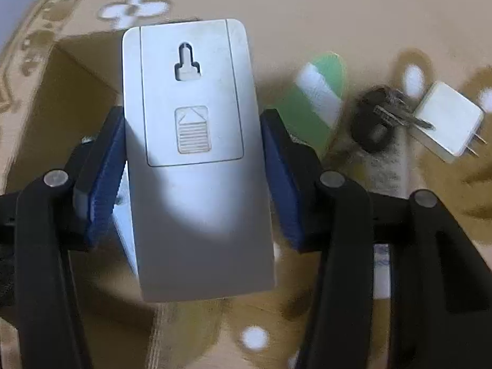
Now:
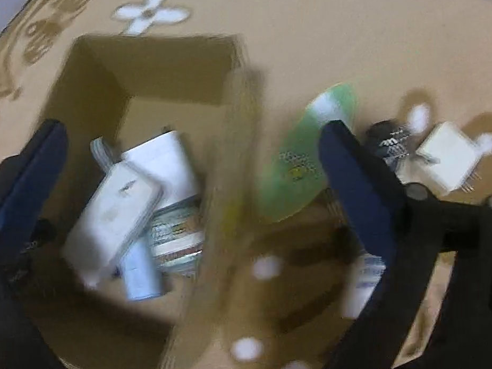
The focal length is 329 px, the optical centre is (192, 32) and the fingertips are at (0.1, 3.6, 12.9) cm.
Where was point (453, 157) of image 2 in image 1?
[452, 120]
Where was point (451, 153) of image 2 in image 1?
[450, 116]
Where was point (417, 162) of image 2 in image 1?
[414, 130]
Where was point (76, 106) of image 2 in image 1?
[68, 109]
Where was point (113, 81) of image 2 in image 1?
[101, 81]
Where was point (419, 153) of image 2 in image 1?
[412, 120]
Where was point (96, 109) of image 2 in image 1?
[85, 110]
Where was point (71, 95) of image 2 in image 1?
[63, 100]
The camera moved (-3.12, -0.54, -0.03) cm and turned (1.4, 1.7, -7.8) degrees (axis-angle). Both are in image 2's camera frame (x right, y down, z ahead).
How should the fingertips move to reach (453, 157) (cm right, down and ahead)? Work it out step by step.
Same point in image 1: (452, 120)
Lens distortion: too large to triangulate
Estimated depth ≈ 19.2 cm
Right of the camera ≈ 21.5 cm
Down from the camera ≈ 10.3 cm
Offset = (right, down, depth) - fingertips = (21.5, 10.3, 19.2) - (0.1, 3.6, 12.9) = (21.4, 6.7, 6.3) cm
If I closed now, would that point be between the fingertips? no
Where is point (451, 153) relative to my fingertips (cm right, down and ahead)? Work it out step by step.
Same point in image 1: (450, 116)
Lens distortion: too large to triangulate
Estimated depth ≈ 19.5 cm
Right of the camera ≈ 21.5 cm
Down from the camera ≈ 10.0 cm
Offset = (right, down, depth) - fingertips = (21.5, 10.0, 19.5) - (0.1, 3.6, 12.9) = (21.4, 6.4, 6.6) cm
If I closed now, would that point be between the fingertips? no
